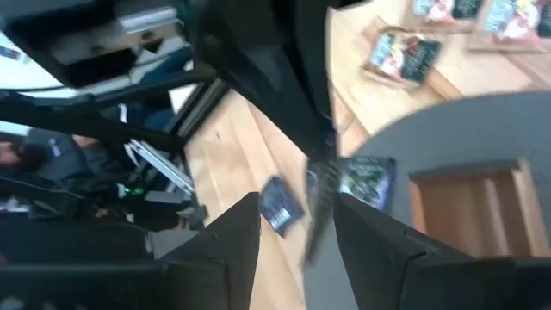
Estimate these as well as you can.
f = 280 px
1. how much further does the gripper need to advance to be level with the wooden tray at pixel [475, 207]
111 mm
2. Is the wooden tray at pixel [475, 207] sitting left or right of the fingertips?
right
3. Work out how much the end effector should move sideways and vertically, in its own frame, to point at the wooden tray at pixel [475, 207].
right 163 mm / down 68 mm
